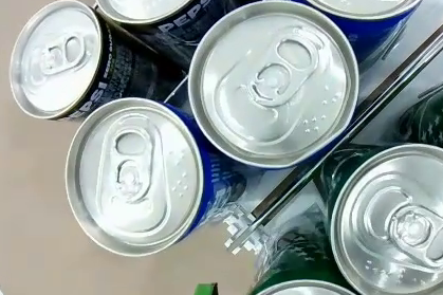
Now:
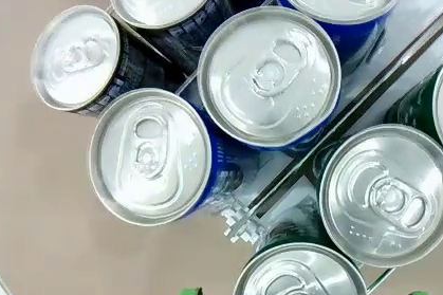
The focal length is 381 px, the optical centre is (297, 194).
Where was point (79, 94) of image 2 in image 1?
[59, 100]
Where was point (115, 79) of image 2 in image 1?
[97, 82]
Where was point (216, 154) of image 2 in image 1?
[209, 174]
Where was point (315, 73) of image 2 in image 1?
[328, 79]
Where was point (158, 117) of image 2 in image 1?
[141, 131]
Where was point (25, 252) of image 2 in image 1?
[20, 256]
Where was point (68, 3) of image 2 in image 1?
out of view
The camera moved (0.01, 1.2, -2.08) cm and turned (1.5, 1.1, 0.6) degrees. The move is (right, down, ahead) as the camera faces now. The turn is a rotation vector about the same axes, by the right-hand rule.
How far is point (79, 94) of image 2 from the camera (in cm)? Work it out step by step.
Match in image 1: (59, 100)
Lens distortion: too large to triangulate
Depth ≈ 15.1 cm
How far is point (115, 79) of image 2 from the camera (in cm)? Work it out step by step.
Match in image 1: (97, 82)
Lens distortion: too large to triangulate
Depth ≈ 15.3 cm
